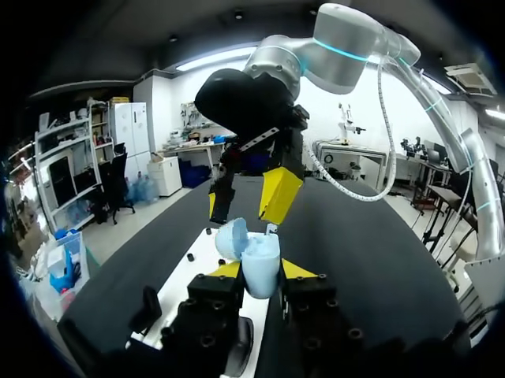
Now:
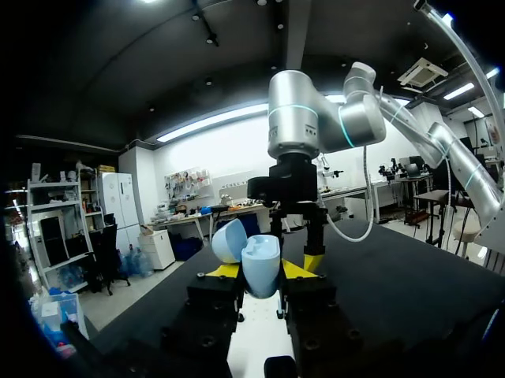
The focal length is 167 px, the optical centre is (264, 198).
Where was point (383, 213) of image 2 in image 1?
[394, 185]
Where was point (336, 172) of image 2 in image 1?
[358, 129]
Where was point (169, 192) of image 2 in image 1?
[184, 119]
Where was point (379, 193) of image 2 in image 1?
[395, 164]
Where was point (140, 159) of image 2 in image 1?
[156, 88]
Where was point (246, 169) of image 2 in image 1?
hidden
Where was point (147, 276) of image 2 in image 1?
[152, 203]
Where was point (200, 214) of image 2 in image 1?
[212, 143]
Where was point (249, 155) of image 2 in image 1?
hidden
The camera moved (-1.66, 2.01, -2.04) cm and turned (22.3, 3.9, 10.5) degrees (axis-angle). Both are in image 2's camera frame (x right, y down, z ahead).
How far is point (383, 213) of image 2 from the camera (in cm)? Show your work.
Match in image 1: (394, 185)
Lens distortion: too large to triangulate
Estimated depth ≈ 281.4 cm
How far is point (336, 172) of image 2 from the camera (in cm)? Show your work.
Match in image 1: (358, 129)
Lens distortion: too large to triangulate
Estimated depth ≈ 248.1 cm
